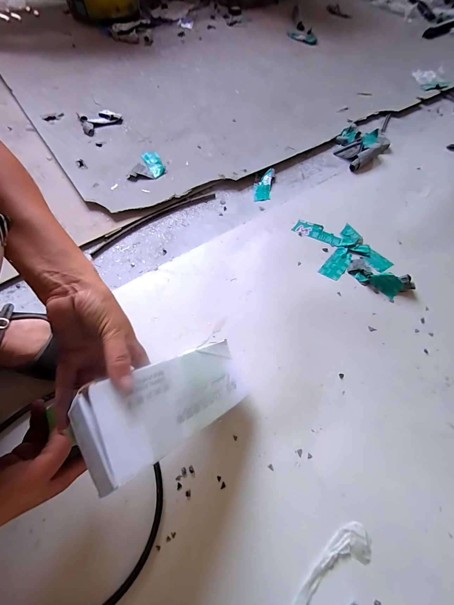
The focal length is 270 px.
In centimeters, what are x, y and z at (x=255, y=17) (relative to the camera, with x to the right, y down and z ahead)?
(12.4, -124.9, 117.1)

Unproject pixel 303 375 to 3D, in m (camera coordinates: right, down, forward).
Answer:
(0.128, 0.122, 0.449)

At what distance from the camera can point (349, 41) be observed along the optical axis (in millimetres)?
1208

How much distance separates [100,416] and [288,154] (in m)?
0.744

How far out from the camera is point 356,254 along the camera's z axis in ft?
1.875

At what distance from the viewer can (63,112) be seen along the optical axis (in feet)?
2.465

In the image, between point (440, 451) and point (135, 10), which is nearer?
point (440, 451)

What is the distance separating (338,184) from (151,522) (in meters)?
0.791

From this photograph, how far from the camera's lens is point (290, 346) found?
46.7 cm

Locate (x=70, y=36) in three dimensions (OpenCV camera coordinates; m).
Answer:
(-0.591, -1.006, 1.009)

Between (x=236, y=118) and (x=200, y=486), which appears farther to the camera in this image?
(x=236, y=118)

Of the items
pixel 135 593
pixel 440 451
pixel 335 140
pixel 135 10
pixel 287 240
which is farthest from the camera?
pixel 135 10

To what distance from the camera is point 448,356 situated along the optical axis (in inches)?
18.94

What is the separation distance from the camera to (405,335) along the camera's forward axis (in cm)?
49.8

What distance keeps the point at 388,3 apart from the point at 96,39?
1495mm

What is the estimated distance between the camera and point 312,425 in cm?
41.6

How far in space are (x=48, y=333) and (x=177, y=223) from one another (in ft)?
1.095

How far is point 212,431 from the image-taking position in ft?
1.315

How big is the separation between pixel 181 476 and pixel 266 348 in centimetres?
22.9

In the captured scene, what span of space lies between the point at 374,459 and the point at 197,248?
0.475 metres

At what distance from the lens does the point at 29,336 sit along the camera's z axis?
1.327ft

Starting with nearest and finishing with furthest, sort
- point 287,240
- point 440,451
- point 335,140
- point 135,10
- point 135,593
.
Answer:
1. point 135,593
2. point 440,451
3. point 287,240
4. point 335,140
5. point 135,10

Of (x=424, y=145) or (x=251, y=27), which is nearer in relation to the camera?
(x=424, y=145)
